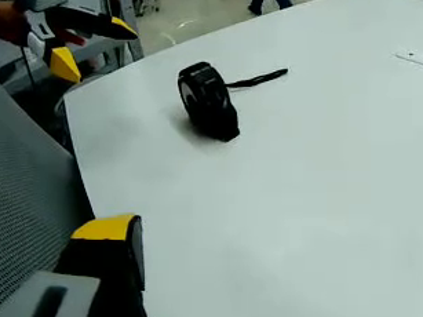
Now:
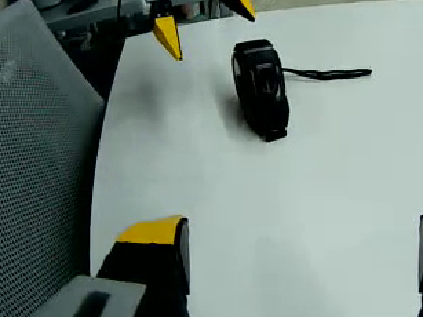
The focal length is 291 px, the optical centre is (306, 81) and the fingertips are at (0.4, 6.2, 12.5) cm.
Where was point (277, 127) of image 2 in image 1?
[231, 128]
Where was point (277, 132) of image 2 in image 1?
[232, 132]
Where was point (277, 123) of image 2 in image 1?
[230, 126]
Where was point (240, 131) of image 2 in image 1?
[201, 140]
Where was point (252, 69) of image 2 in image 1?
[202, 85]
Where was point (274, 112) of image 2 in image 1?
[224, 118]
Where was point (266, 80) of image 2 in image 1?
[215, 92]
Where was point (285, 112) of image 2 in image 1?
[234, 115]
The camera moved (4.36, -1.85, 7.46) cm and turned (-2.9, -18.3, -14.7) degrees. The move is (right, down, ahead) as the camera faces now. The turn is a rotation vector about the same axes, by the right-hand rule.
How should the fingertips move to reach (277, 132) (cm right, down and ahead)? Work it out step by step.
Same point in image 1: (232, 132)
Lens distortion: too large to triangulate
Estimated depth ≈ 30.6 cm
Right of the camera = (x − centre x) × depth / focal length = (277 − 306) × 30.6 / 291 = -3.0 cm
Down from the camera = (y − centre y) × depth / focal length = (132 − 81) × 30.6 / 291 = 5.4 cm
Offset = (right, down, depth) − fingertips = (-3.0, 5.4, 30.6) − (0.4, 6.2, 12.5) = (-3.4, -0.8, 18.1) cm
Would closing now pinch that exact spot? no
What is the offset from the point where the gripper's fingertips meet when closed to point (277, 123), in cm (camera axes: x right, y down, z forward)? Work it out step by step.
Same point in image 1: (230, 126)
Lens distortion: too large to triangulate
Estimated depth ≈ 30.6 cm
Right of the camera = (x − centre x) × depth / focal length = (277 − 306) × 30.6 / 291 = -3.0 cm
Down from the camera = (y − centre y) × depth / focal length = (123 − 81) × 30.6 / 291 = 4.4 cm
Offset = (right, down, depth) − fingertips = (-3.0, 4.4, 30.6) − (0.4, 6.2, 12.5) = (-3.4, -1.8, 18.1) cm
Would closing now pinch that exact spot? no
